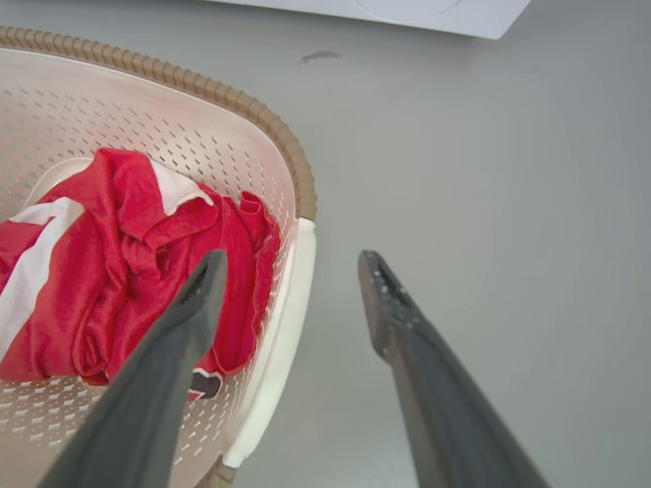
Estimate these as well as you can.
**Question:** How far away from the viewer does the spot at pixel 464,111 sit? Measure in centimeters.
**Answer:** Depth: 39.7 cm.

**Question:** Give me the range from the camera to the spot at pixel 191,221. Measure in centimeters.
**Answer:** 25.8 cm from the camera.

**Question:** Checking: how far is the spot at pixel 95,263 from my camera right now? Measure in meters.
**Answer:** I'd estimate 0.231 m.

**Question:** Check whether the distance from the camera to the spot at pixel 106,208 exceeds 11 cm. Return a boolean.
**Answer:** True

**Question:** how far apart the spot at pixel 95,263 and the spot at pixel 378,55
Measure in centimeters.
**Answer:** Estimated: 37.0 cm.

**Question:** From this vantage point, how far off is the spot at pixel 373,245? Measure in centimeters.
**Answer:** Its depth is about 35.2 cm.

